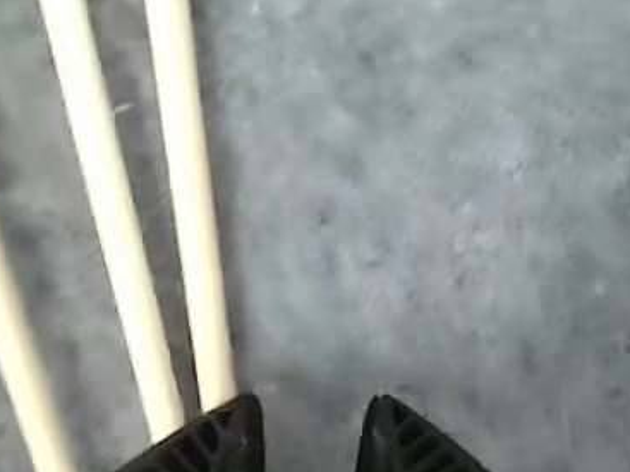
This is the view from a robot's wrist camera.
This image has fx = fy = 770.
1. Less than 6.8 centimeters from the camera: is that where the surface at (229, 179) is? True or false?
false
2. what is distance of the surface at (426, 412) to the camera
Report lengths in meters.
0.134 meters
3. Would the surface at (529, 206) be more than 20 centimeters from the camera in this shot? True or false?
false
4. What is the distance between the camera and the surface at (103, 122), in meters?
0.115 meters
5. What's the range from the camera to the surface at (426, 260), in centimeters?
12.7 centimeters
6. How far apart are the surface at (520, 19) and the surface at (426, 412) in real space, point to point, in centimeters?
6.6 centimeters
